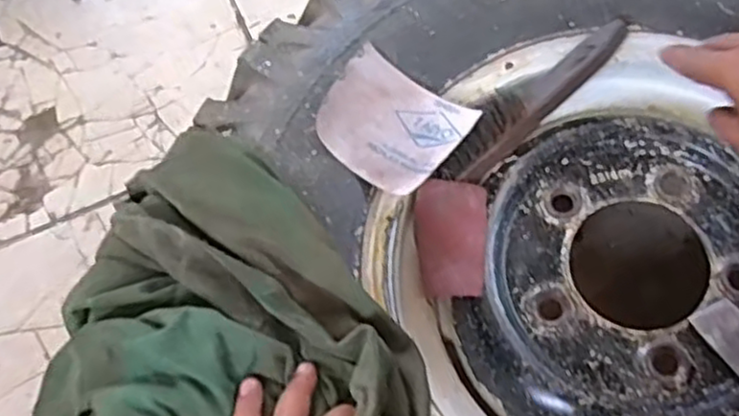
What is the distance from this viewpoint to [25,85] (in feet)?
3.084

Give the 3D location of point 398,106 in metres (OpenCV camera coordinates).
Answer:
(0.029, -0.086, 0.606)

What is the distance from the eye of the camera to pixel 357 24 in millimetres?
633

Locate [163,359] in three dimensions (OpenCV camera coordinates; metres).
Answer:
(-0.127, 0.097, 0.480)

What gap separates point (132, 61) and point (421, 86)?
473 mm

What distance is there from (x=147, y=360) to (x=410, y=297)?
0.207 m

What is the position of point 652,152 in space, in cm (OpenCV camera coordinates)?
(25.3, -4.9, 59.8)

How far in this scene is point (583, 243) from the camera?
76.7 cm

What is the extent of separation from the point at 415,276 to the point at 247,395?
6.89 inches

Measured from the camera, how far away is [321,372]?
489mm

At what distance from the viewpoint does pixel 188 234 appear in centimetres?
53.1

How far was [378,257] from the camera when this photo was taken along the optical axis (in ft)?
1.876

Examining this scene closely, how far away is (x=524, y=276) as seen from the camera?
1.858 feet

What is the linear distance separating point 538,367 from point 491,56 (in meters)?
0.285

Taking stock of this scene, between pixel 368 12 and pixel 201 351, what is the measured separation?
32.7cm

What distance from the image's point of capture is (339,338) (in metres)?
0.503

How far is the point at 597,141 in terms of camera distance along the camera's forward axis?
1.972 ft
